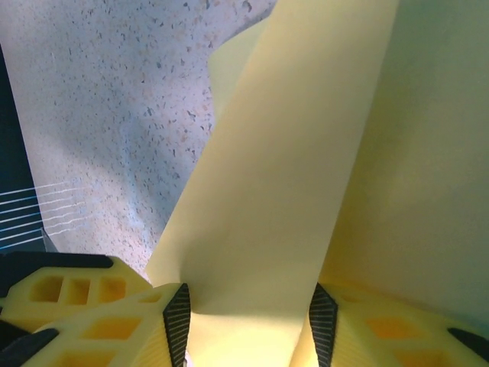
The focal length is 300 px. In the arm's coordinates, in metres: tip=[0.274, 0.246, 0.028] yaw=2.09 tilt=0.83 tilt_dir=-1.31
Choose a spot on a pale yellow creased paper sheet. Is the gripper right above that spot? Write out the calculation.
Pale yellow creased paper sheet: pixel (247, 235)
Spot straight below the gripper: (250, 297)
Gap right in the image ≈ 0.001 m
Gap up in the image ≈ 0.022 m
Image right, in the arm's axes = (cos(yaw), sin(yaw)) = (cos(2.09), sin(2.09)) = (-0.496, 0.868)
Image up, in the arm's axes = (-sin(yaw), cos(yaw)) = (-0.868, -0.496)
Move = gap right × image right + gap up × image up = 0.001 × (-0.496, 0.868) + 0.022 × (-0.868, -0.496) = (-0.020, -0.010) m
New position = tip + move = (0.274, 0.246) + (-0.020, -0.010) = (0.254, 0.236) m
Length of the move = √((-0.020)² + (-0.010)²) = 0.022 m
Lined up (within 0.02 m)? 0.022 ≥ 0.02, so no
